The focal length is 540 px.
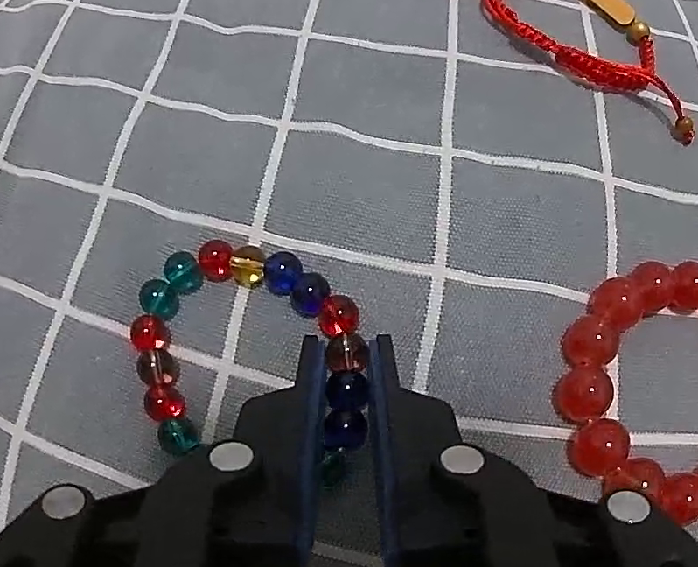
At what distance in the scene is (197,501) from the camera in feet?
0.224

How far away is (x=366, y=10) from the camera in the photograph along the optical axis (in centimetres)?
16.9

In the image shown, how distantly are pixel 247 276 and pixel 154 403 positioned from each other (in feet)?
0.131

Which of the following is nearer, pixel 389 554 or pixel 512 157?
pixel 389 554

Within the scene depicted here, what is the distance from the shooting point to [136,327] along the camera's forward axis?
13.0 cm

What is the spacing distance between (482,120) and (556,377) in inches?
3.07

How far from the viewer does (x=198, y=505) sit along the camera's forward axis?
2.66 inches

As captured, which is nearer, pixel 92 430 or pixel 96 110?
pixel 92 430

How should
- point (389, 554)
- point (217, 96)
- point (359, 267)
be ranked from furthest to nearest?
point (217, 96) > point (359, 267) > point (389, 554)

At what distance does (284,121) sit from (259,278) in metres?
0.051

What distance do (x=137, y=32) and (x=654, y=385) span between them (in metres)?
0.201

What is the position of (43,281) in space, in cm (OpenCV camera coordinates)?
(-8.7, 0.1, 13.6)

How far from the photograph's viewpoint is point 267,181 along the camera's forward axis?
14.7cm

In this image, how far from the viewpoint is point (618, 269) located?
0.135m

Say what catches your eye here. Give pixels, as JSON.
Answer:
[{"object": "cord bracelet", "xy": [579, 24]}, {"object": "mixed bracelet", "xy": [198, 344]}, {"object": "red bracelet", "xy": [671, 392]}]

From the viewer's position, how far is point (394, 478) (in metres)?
0.078

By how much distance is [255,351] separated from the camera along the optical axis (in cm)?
13.1

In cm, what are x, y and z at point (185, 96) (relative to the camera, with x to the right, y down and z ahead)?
(-5.2, -5.9, 15.9)
